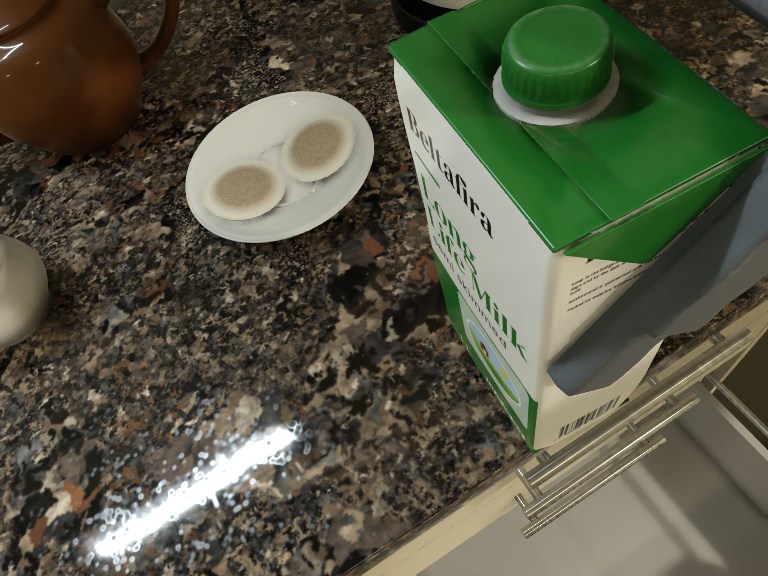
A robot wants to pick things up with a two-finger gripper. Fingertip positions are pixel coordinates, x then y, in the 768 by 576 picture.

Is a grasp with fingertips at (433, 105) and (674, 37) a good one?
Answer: Yes

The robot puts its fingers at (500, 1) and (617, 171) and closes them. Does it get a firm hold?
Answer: Yes

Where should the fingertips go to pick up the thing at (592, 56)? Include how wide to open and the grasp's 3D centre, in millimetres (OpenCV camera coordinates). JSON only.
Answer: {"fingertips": [[459, 78], [661, 73]], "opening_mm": 50, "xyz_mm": [44, -54, 148]}

